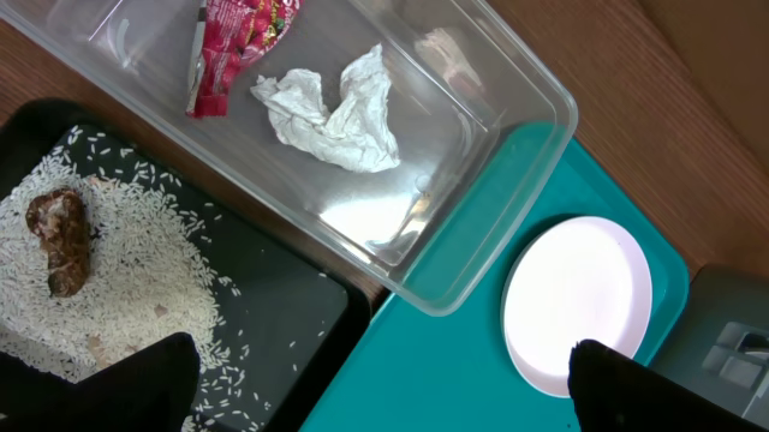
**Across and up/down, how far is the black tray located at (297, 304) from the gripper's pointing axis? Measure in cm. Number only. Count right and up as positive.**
(-7.5, -13.8)

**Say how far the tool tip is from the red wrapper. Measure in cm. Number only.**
26.9

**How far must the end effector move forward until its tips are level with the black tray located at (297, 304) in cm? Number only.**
19.2

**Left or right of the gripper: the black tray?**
left

